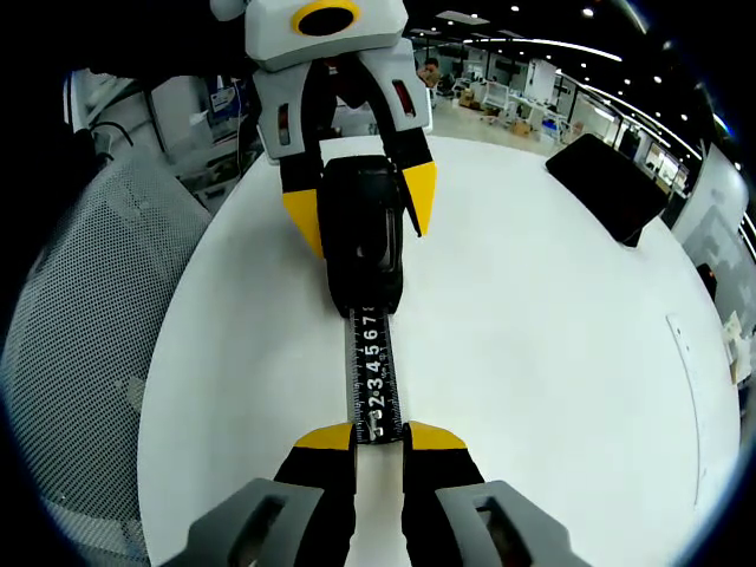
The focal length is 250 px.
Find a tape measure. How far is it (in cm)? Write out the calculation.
Location: (373, 377)
Opposite edges: (352, 378), (393, 372)
Span in the image = sqrt((393 - 352)^2 + (378 - 372)^2) = 41 px
True span: about 2.3 cm
Distance from the camera = focal length * true span / span in the image = 250 * 2.3 / 41 = 14.0 cm
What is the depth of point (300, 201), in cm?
13.7
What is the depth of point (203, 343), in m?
0.155
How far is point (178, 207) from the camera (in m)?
0.223
